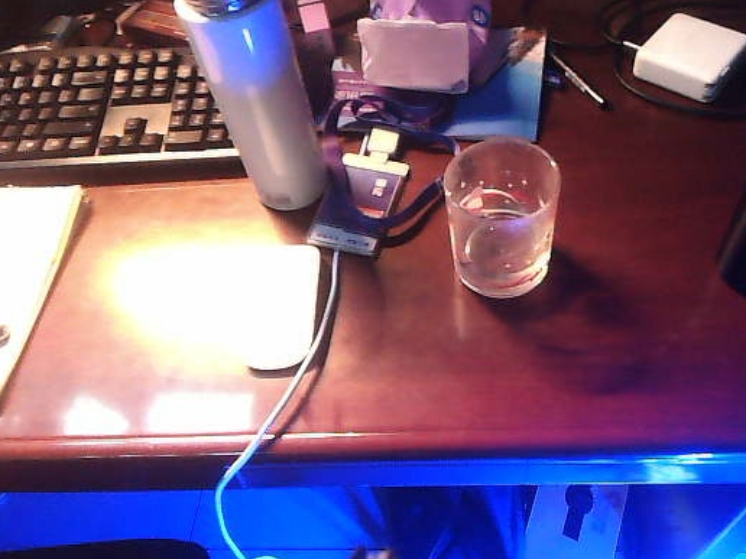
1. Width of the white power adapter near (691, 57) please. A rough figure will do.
The white power adapter near (691, 57) measures 0.08 m across.
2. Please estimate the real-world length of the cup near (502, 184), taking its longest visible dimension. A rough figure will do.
Measured end to end, the cup near (502, 184) is approximately 0.12 m.
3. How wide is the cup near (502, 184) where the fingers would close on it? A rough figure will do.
Width-wise, the cup near (502, 184) comes in at 0.07 m.
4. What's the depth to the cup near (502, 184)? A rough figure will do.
The cup near (502, 184) is at a depth of 0.49 m.
